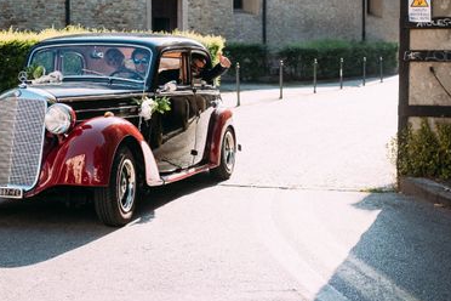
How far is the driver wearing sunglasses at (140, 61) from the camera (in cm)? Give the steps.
Edges: (144, 48), (138, 77)
True span ≈ 28.9 cm
Span in the image = √((144 - 138)² + (77 - 48)²) = 30 px
Focal length ≈ 810 px
Depth = focal length · true span / span in the image = 810 · 28.9 / 30 = 780.3 cm
